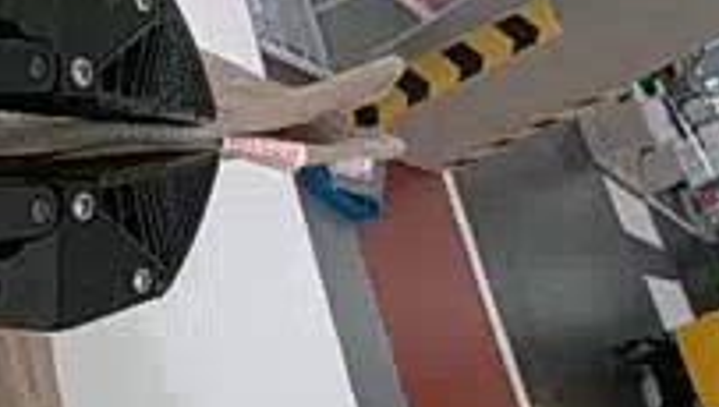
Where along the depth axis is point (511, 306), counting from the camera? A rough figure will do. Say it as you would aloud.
three hundred forty centimetres
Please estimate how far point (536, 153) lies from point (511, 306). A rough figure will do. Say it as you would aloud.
one hundred seventy-nine centimetres
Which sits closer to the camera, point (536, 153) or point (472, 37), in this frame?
point (472, 37)
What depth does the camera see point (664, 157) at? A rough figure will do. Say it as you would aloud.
eight hundred twenty-four centimetres
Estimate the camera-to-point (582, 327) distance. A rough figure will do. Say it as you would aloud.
four hundred twenty-two centimetres
